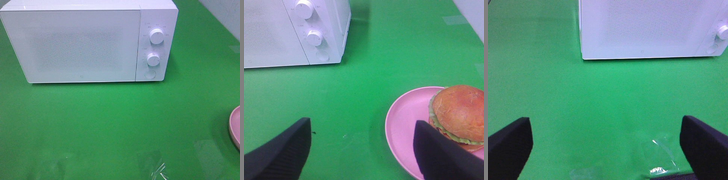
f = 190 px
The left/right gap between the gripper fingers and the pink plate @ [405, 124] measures 0.089 m right.
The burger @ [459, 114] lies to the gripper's right.
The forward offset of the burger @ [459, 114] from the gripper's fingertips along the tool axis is 0.149 m.
